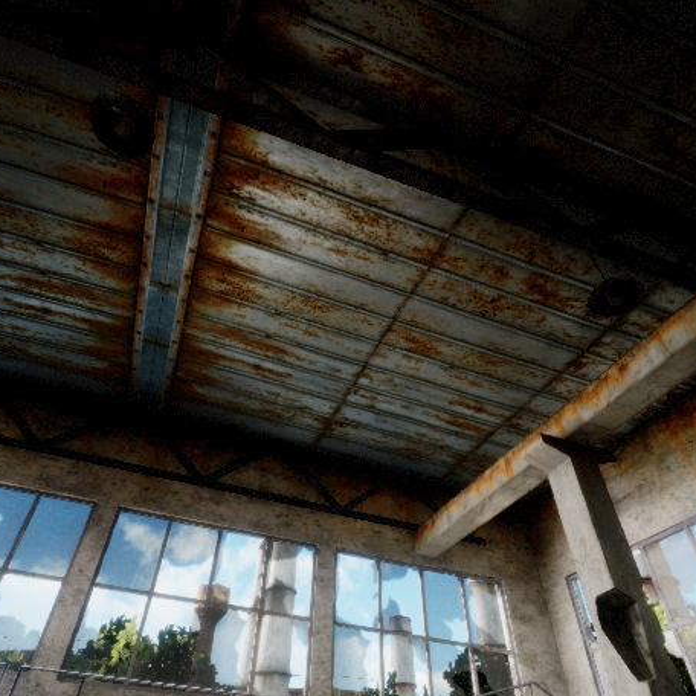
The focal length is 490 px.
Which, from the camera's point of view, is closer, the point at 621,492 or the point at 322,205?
the point at 322,205

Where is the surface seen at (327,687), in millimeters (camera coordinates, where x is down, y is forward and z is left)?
(5490, 7807, 348)

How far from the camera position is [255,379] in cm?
906

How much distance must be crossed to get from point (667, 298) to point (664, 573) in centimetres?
7086

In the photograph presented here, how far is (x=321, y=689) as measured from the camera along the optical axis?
7.76 m

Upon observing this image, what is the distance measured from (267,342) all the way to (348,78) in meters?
4.34

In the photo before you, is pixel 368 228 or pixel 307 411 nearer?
pixel 368 228

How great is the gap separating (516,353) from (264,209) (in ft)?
15.6

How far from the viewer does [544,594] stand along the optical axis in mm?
10541

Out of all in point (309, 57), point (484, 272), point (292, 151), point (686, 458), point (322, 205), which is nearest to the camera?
point (309, 57)

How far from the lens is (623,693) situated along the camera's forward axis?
5.22 meters

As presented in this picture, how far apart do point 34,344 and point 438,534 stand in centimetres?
825

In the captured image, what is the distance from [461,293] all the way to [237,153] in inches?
149

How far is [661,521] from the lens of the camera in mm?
8625

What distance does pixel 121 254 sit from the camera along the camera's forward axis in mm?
7105

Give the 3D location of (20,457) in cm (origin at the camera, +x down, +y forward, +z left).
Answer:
(193, 825, 578)

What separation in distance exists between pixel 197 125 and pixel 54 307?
4.19 meters

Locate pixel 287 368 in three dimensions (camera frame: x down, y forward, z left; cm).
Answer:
(38, 882, 111)

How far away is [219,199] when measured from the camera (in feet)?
21.3

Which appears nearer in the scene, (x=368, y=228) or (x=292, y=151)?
(x=292, y=151)

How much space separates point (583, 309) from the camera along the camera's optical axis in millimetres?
7648

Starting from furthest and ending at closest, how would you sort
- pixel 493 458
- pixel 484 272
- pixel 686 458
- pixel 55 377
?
1. pixel 493 458
2. pixel 55 377
3. pixel 686 458
4. pixel 484 272

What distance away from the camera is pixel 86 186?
20.8 feet
